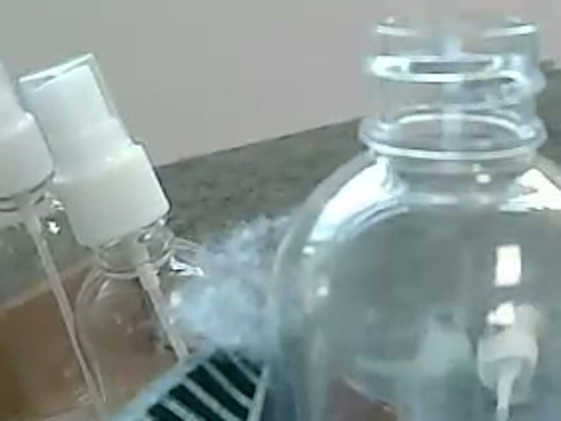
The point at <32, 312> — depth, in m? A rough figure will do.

0.29 metres

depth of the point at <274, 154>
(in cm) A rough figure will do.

47 centimetres

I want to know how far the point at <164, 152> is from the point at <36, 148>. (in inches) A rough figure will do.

9 inches

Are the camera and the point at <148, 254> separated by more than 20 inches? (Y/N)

N

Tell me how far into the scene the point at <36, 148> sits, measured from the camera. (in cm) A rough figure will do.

25 centimetres

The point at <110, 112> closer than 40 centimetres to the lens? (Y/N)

Y

